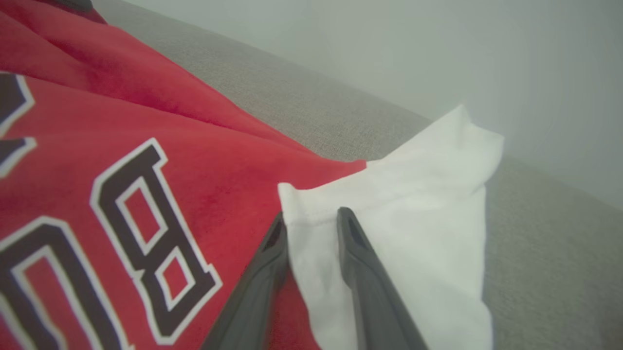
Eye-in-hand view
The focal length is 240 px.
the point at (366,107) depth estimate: 23.3 centimetres
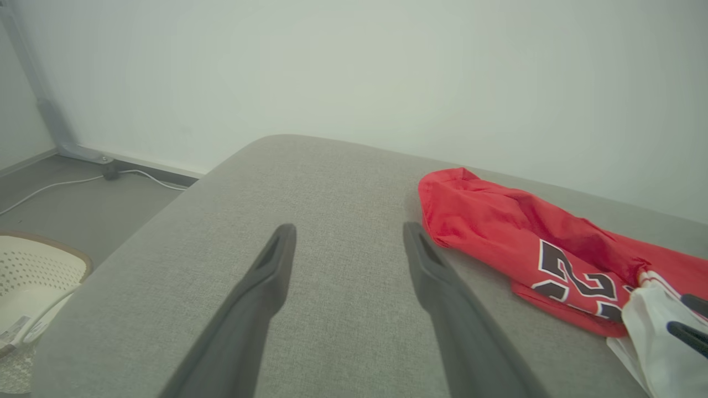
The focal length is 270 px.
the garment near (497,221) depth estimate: 29.0 centimetres
